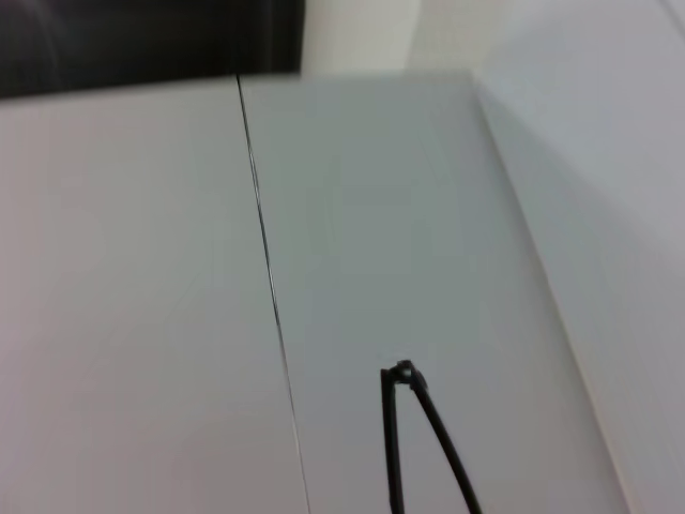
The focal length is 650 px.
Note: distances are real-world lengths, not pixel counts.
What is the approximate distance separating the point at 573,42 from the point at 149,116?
61.2 centimetres

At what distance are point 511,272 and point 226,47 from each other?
1140mm

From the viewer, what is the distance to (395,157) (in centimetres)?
102.6

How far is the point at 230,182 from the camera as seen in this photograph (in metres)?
0.949

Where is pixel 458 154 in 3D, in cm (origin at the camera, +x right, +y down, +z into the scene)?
(17.7, -16.9, 105.3)

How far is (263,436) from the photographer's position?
0.797 meters

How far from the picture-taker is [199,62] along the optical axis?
177.8 centimetres

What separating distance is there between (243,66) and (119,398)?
49.91 inches

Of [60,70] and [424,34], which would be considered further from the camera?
[60,70]

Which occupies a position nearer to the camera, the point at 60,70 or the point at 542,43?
the point at 542,43

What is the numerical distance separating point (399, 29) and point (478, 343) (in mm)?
701

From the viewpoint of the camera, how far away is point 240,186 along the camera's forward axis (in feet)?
3.117

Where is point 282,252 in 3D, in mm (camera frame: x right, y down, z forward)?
(-95, -9, 914)

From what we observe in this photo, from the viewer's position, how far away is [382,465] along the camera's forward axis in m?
0.809

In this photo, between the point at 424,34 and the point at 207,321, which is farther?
the point at 424,34

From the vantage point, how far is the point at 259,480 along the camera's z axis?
774 millimetres

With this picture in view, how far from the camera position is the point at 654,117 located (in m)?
0.750
